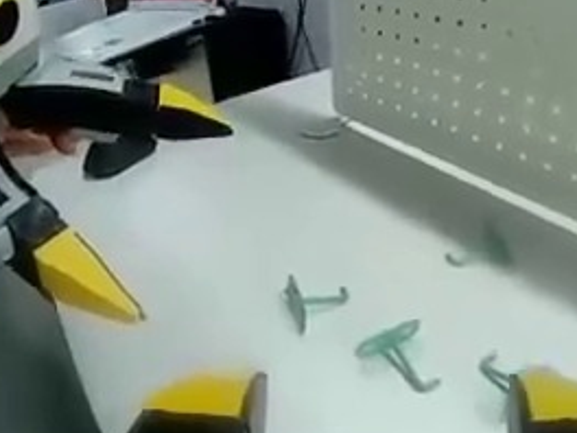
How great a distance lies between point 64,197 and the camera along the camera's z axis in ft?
1.613

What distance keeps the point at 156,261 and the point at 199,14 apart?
0.501m

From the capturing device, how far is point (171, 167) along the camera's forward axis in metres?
0.524

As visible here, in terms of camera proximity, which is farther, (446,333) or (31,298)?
(31,298)

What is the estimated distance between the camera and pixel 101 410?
26.3 cm

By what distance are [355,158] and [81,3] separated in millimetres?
4053

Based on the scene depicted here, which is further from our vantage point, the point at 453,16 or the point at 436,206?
the point at 436,206

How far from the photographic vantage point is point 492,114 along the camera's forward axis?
36.6cm

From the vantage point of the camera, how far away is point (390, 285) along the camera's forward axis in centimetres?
32.7

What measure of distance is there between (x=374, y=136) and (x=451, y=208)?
0.165 metres

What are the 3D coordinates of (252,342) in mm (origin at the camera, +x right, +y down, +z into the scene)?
(-26, 84, 301)

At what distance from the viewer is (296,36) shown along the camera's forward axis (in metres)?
2.479

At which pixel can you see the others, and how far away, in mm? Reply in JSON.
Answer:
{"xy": [304, 302], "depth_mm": 319}

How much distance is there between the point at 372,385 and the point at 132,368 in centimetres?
15.8

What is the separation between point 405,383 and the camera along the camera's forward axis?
0.843ft

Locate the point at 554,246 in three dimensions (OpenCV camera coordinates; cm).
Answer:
(21.1, 2.9, 32.8)

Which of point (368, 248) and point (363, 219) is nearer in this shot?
point (368, 248)

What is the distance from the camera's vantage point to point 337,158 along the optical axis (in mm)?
491
